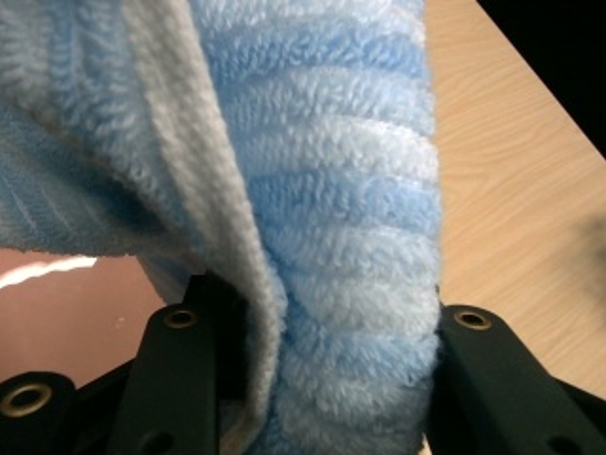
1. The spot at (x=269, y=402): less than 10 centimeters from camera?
Yes
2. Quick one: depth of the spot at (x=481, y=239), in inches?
Around 16.8 inches
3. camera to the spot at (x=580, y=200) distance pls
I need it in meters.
Around 0.518 meters
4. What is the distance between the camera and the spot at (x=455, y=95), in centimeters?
Around 51.2 centimeters
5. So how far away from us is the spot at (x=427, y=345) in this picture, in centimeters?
Around 6.9 centimeters
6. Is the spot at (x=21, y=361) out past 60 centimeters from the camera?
No
